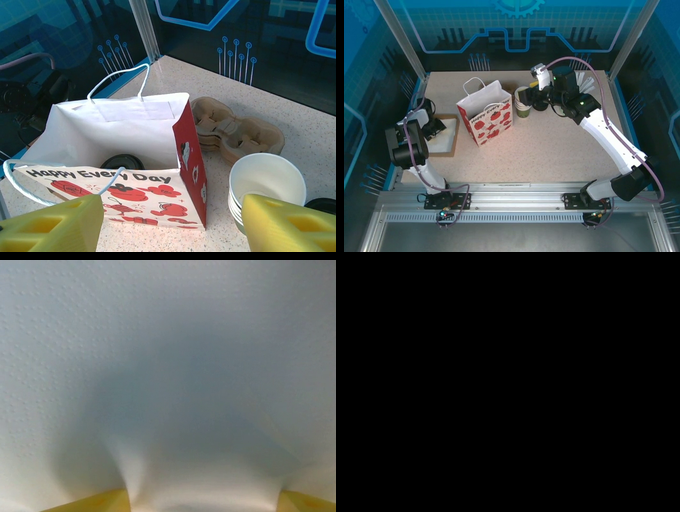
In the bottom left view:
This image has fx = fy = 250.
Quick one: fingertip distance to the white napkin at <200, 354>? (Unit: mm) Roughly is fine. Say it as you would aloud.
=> Fifty-four millimetres
